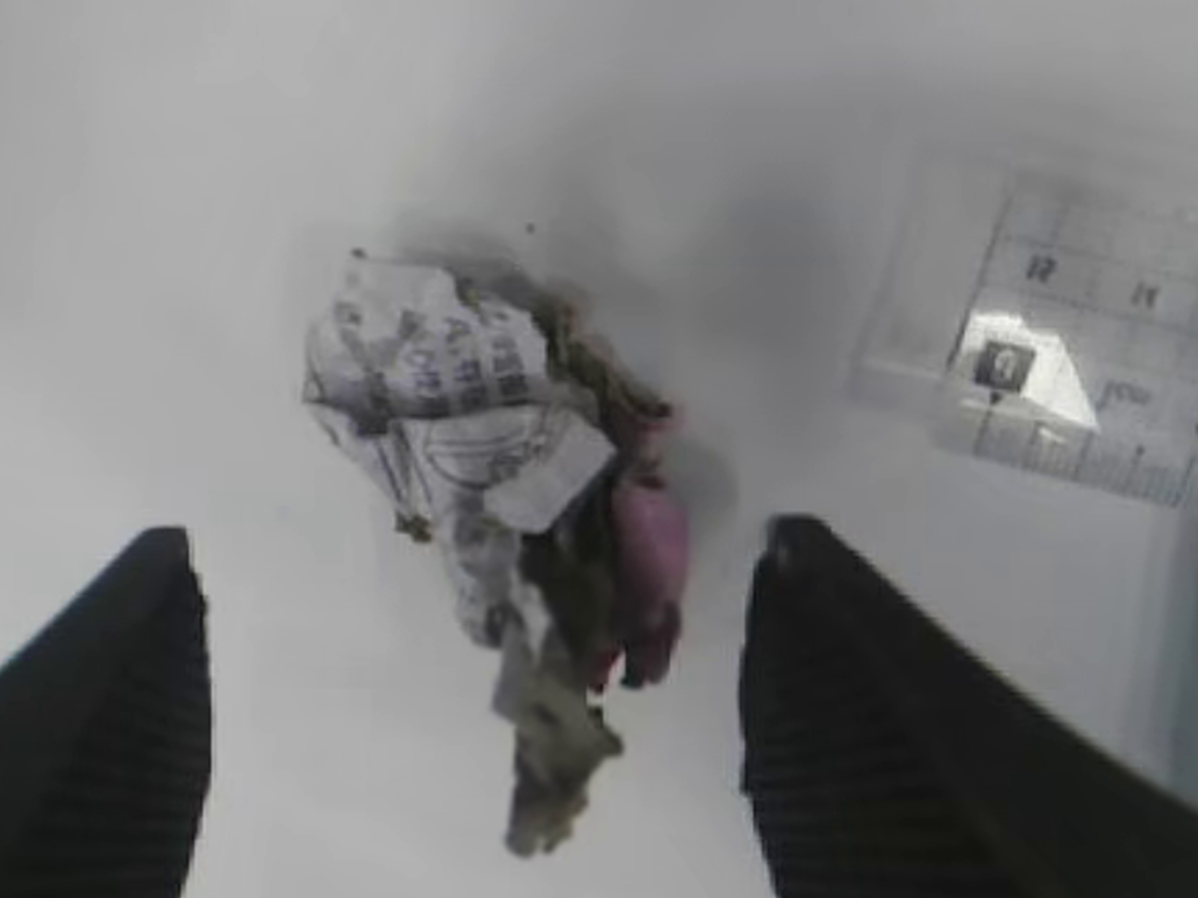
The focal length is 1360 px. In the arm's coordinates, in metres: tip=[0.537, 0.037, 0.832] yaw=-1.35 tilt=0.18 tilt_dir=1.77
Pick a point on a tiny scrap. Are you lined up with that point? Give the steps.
Tiny scrap: pixel (496, 423)
Going straight down, the gripper lands at: (505, 423)
Gap right in the picture ≈ -0.002 m
Gap up in the picture ≈ -0.004 m
Picture right, in the arm's axes = (cos(yaw), sin(yaw)) = (cos(-1.35), sin(-1.35)) = (0.219, -0.976)
Picture up, in the arm's axes = (-sin(yaw), cos(yaw)) = (0.976, 0.219)
Move = gap right · picture right + gap up · picture up = -0.002 · (0.219, -0.976) + (-0.004) · (0.976, 0.219) = (-0.004, 0.001) m
Target = tip + move = (0.537, 0.037) + (-0.004, 0.001) = (0.533, 0.038) m
Length of the move = √((-0.004)² + 0.001²) = 0.004 m
Lined up (within 0.02 m)? 0.004 < 0.02, so yes
